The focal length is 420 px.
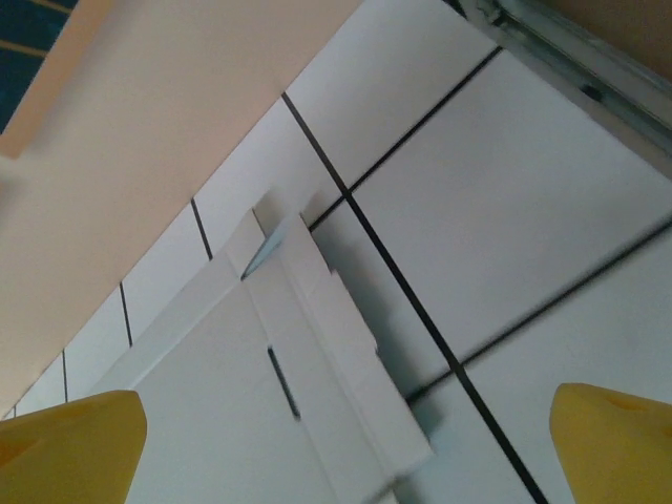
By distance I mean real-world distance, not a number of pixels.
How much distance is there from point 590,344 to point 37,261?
0.327 m

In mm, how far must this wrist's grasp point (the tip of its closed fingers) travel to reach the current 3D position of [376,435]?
90

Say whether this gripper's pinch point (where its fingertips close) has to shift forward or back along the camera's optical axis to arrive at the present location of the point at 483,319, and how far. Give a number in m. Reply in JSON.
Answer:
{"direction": "forward", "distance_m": 0.065}

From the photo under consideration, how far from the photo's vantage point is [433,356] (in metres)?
0.166

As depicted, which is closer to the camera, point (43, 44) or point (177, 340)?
point (43, 44)

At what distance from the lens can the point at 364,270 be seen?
0.640 feet

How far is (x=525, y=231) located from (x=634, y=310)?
0.044 m

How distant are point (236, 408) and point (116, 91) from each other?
0.183 metres

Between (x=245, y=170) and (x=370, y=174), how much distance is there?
9.8 centimetres

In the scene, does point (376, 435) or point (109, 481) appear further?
point (376, 435)

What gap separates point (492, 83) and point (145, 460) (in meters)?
0.290

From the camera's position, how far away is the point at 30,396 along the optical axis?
1.261 feet

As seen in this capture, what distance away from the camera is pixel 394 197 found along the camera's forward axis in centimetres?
19.5

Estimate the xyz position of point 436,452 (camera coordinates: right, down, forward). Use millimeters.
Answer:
(38, 74, 157)

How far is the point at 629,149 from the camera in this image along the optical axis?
0.142m

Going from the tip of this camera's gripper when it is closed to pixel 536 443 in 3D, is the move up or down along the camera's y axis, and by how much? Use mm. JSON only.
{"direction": "down", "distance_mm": 28}

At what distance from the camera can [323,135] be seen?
23.2 centimetres

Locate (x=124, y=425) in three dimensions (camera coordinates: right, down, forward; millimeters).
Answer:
(-45, 36, 87)

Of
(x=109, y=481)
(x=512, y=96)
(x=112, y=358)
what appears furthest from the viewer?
(x=112, y=358)

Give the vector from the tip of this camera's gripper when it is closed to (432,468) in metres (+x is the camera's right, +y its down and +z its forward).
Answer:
(0.034, 0.046, 0.063)

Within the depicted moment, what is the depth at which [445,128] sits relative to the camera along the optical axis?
0.187 metres

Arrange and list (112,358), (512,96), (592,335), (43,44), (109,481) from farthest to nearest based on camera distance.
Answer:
(112,358)
(43,44)
(512,96)
(592,335)
(109,481)

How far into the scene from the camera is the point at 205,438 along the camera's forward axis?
23.3 centimetres

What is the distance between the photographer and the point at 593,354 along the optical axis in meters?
0.134

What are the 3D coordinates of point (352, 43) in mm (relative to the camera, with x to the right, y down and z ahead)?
(10, -122, 236)

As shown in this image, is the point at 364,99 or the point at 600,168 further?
the point at 364,99

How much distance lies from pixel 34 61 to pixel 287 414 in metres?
0.209
